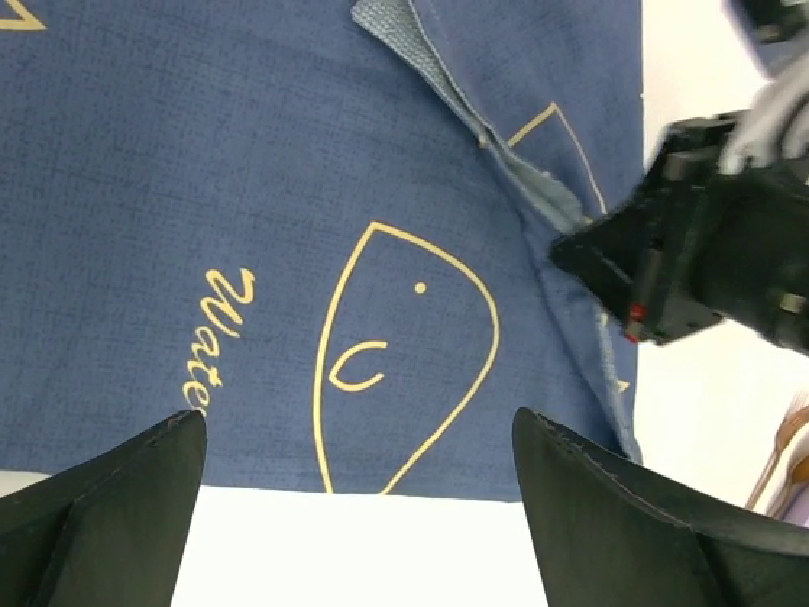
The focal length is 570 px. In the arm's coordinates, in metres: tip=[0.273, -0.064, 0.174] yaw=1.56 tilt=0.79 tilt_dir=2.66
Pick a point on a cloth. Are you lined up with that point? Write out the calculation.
Cloth: pixel (277, 218)
Going straight down, the gripper lands at: (233, 337)
Offset right in the image ≈ 0.024 m
Offset up in the image ≈ 0.060 m
Image right, in the arm's axes = (cos(yaw), sin(yaw)) = (cos(1.56), sin(1.56)) = (0.011, 1.000)
Image up, in the arm's axes = (-sin(yaw), cos(yaw)) = (-1.000, 0.011)
Move = offset right * image right + offset up * image up = 0.024 * (0.011, 1.000) + 0.060 * (-1.000, 0.011) = (-0.060, 0.025) m
Target = tip + move = (0.273, -0.064) + (-0.060, 0.025) = (0.213, -0.039) m
Length of the move = sqrt((-0.060)^2 + 0.025^2) = 0.065 m
Lined up (within 0.02 m)? 0.065 >= 0.02, so no
